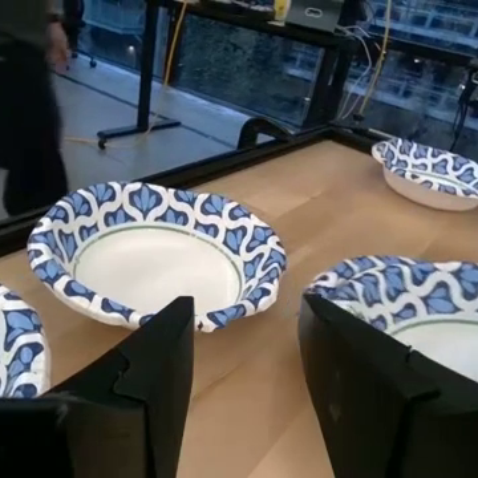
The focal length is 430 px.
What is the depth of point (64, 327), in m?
0.279
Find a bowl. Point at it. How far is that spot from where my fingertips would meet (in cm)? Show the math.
Where the fingertips would meet: at (248, 318), depth: about 11.0 cm
Bowl: at (138, 244), depth: about 36.9 cm
Forward = object depth - fingertip depth = 36.9 - 11.0 = 25.9 cm
Right of the fingertips: about -7.0 cm
Down from the fingertips: about -1.8 cm
Distance = sqrt(forward^2 + right^2 + down^2) = sqrt(25.9^2 + (-7.0)^2 + (-1.8)^2) = 26.9 cm
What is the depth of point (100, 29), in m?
3.622
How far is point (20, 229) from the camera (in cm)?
34.2
